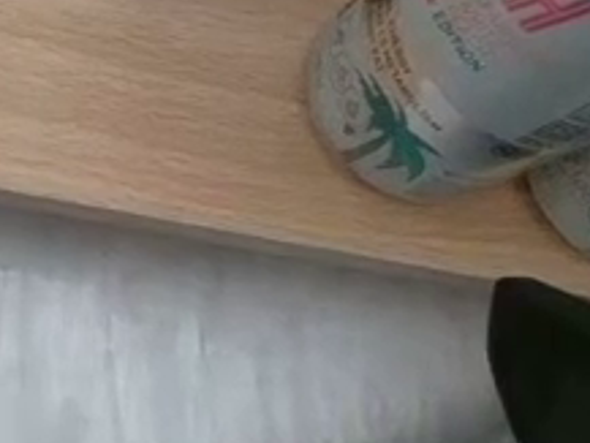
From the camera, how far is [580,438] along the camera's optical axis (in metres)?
0.097

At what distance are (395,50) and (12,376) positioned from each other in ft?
0.412

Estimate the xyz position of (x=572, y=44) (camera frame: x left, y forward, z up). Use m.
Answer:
(-0.045, 0.156, 0.030)

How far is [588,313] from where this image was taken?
0.100m

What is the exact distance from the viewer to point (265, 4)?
227 millimetres

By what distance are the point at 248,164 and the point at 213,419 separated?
0.247ft

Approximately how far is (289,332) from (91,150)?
0.295 feet

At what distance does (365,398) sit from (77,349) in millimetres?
86

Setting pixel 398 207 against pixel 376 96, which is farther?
pixel 398 207

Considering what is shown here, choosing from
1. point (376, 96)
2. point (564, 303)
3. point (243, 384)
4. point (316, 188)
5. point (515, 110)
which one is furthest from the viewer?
point (243, 384)

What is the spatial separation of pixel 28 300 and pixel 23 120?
58 millimetres

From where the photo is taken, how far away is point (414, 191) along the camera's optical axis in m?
0.218

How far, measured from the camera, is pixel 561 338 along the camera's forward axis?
3.87 inches

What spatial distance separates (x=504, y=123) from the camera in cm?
18.3

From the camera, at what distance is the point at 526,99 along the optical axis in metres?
0.173

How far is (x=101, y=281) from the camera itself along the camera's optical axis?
0.784 feet

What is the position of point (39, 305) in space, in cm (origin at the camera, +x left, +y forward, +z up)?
(6.9, 23.0, -2.3)

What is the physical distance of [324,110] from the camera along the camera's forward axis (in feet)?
0.711

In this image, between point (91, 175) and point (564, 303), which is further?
point (91, 175)

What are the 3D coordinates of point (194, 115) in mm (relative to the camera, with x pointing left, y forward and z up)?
(25, 211, 26)

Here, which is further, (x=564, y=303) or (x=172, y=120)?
(x=172, y=120)

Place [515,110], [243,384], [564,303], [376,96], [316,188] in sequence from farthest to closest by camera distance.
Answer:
[243,384] → [316,188] → [376,96] → [515,110] → [564,303]
